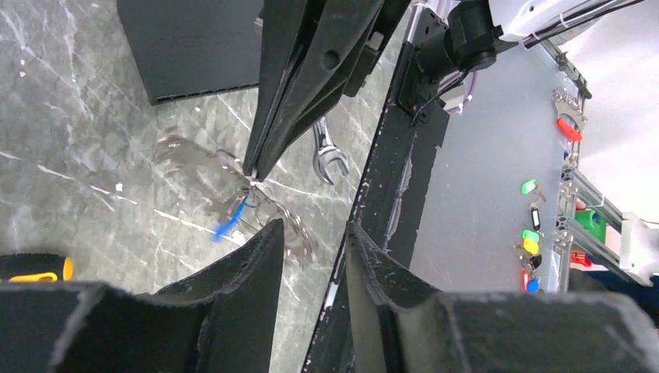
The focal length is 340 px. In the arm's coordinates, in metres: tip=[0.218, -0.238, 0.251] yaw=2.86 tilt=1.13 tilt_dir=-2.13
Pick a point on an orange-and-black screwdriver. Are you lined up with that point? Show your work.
Orange-and-black screwdriver: pixel (23, 267)
Spot straight below the gripper: (208, 236)
Gap right in the picture ≈ -0.141 m
Gap up in the picture ≈ -0.027 m
Picture right, in the arm's axes = (cos(yaw), sin(yaw)) = (cos(2.86), sin(2.86)) = (-0.961, 0.278)
Picture up, in the arm's axes = (-sin(yaw), cos(yaw)) = (-0.278, -0.961)
Move = gap right × picture right + gap up × picture up = -0.141 × (-0.961, 0.278) + (-0.027) × (-0.278, -0.961) = (0.143, -0.013) m
Target = tip + move = (0.218, -0.238) + (0.143, -0.013) = (0.361, -0.251) m
Length of the move = √(0.143² + (-0.013)²) = 0.144 m
Lined up (within 0.02 m)? 0.144 ≥ 0.02, so no
